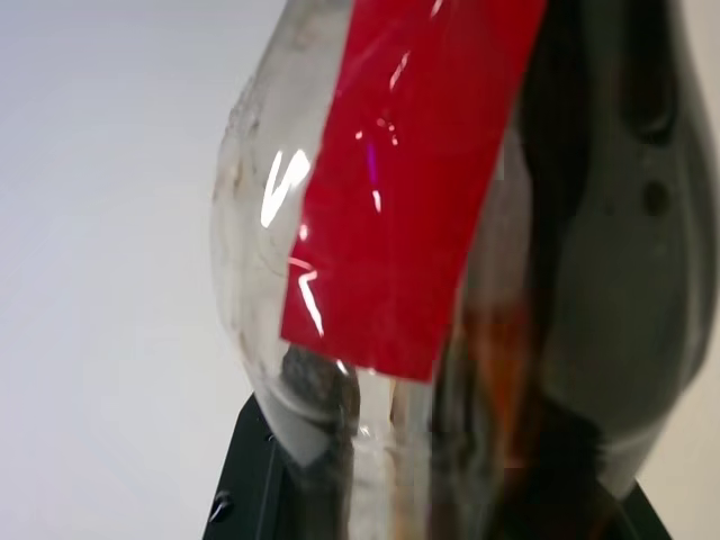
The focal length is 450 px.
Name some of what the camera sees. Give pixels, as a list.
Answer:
- red strip [415,191]

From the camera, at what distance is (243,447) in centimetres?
7.3

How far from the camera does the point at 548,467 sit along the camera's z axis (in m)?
0.07

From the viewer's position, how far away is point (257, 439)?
7.4 cm
